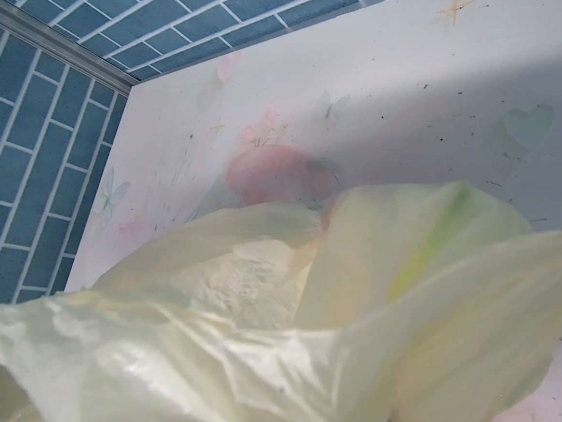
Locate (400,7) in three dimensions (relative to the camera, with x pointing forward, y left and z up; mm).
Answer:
(325, -126, 198)

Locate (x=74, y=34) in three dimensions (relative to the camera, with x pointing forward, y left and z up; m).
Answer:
(0.696, 0.351, 0.292)

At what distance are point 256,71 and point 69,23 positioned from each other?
0.389 metres

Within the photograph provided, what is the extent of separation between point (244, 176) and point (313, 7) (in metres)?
0.228

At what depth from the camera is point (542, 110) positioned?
0.671 ft

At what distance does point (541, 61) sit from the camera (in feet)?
0.705

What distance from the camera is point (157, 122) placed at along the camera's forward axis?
2.088ft

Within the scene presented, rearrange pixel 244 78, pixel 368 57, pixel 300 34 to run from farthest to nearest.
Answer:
1. pixel 244 78
2. pixel 300 34
3. pixel 368 57

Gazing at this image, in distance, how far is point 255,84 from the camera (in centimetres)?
46.6

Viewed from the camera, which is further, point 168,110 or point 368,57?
point 168,110

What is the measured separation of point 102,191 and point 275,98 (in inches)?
17.07

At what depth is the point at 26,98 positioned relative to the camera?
703 millimetres

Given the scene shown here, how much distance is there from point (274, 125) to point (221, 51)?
24.2 cm

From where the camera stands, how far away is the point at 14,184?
693mm

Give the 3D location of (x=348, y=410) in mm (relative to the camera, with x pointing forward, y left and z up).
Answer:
(80, -17, -48)

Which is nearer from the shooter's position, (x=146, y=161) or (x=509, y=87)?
(x=509, y=87)

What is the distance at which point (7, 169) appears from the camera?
687 mm

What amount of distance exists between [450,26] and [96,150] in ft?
2.358

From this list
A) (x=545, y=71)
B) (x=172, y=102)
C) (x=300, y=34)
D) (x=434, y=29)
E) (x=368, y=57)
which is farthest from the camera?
(x=172, y=102)

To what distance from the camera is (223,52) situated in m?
0.584

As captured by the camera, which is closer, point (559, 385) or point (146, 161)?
point (559, 385)

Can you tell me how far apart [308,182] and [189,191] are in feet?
0.728

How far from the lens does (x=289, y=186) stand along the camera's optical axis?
1.207 ft
